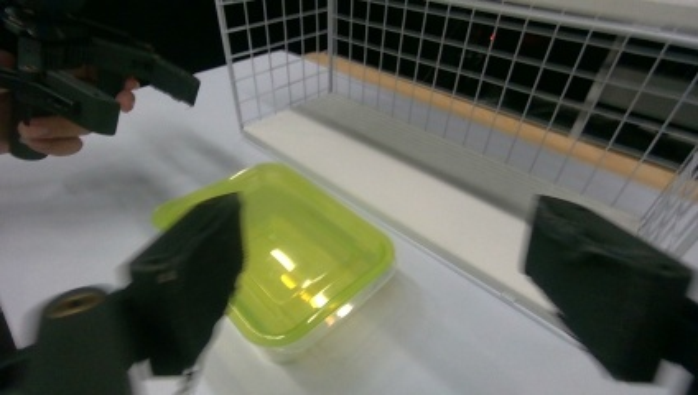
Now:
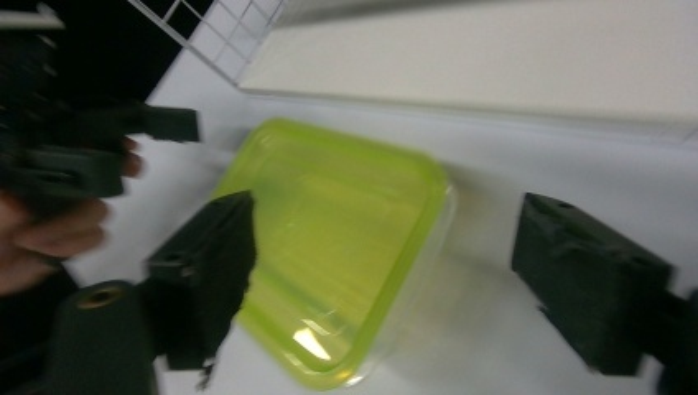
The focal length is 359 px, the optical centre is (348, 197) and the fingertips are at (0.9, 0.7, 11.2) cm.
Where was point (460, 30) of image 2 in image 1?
[419, 186]
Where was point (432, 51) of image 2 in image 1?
[397, 187]
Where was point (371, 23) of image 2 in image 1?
[363, 149]
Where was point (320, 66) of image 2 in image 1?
[317, 153]
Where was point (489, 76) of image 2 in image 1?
[428, 219]
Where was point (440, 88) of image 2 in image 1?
[395, 209]
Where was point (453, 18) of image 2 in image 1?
[417, 177]
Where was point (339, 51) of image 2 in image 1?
[335, 153]
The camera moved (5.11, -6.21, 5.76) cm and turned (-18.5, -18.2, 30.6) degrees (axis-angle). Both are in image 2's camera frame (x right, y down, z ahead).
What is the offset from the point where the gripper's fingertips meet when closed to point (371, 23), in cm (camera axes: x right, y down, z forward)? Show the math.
Same point in image 1: (363, 149)
Lens distortion: small
With the camera's turn undone = (363, 149) rotated by (18.5, 18.2, -30.6) degrees = (420, -15)
Shift in x = 420 - 371 = 49 px
Pixels from centre = 420 - 348 = 72 px
Depth = (focal length × move right - pixels from centre × move ahead) / shift = (359 × 5.11 - 72 × 5.76) / 49 = (1834.49 - 414.72) / 49 = 1419.77 / 49 = 29.0 cm
Right of the camera = (x - centre x) × depth / focal length = (371 - 348) × 29.0 / 359 = 1.9 cm
Down from the camera = (y - centre y) × depth / focal length = (23 - 197) × 29.0 / 359 = -14.1 cm
From the fingertips = (right, down, depth) - fingertips = (1.9, -14.1, 29.0) - (0.9, 0.7, 11.2) = (1.0, -14.8, 17.8) cm
If I closed now, would that point be between the fingertips? no
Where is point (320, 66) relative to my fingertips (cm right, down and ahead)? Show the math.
Same point in image 1: (317, 153)
Lens distortion: small
With the camera's turn undone = (317, 153) rotated by (18.5, 18.2, -30.6) degrees = (377, 23)
Shift in x = 377 - 320 = 57 px
Pixels from centre = 377 - 348 = 29 px
Depth = (focal length × move right - pixels from centre × move ahead) / shift = (359 × 5.11 - 29 × 5.76) / 57 = (1834.49 - 167.04) / 57 = 1667.45 / 57 = 29.3 cm
Right of the camera = (x - centre x) × depth / focal length = (320 - 348) × 29.3 / 359 = -2.3 cm
Down from the camera = (y - centre y) × depth / focal length = (66 - 197) × 29.3 / 359 = -10.7 cm
From the fingertips = (right, down, depth) - fingertips = (-2.3, -10.7, 29.3) - (0.9, 0.7, 11.2) = (-3.2, -11.4, 18.1) cm
If I closed now, would that point be between the fingertips? no
